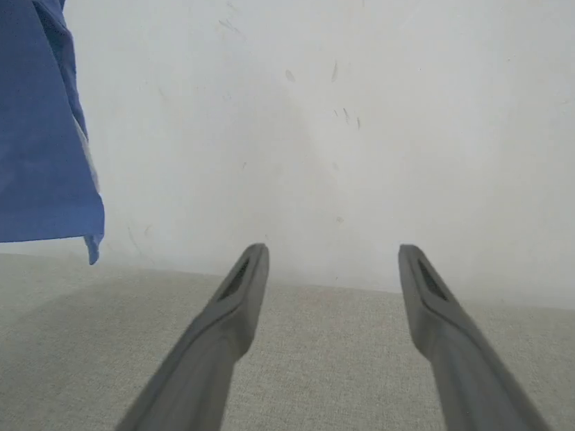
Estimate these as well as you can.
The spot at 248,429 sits 24.5 cm from the camera.
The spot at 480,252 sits 50.0 cm from the camera.
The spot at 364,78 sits 45.7 cm from the camera.
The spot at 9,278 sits 50.2 cm from the camera.
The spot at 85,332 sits 36.4 cm from the camera.
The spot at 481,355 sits 6.5 cm from the camera.
